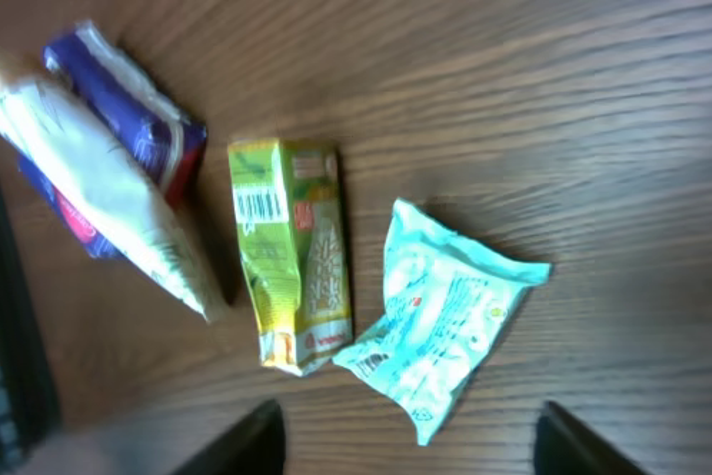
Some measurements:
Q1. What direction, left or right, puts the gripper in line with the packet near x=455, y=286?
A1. right

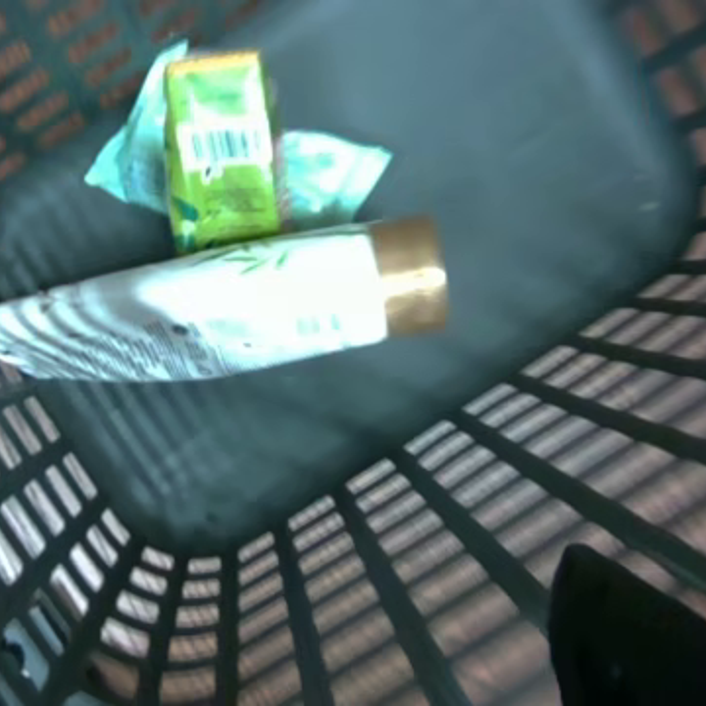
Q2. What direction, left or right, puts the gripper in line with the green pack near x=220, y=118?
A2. left

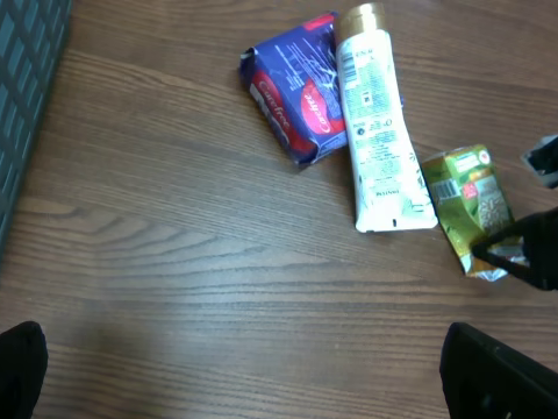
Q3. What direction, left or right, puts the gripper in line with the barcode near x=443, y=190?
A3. right

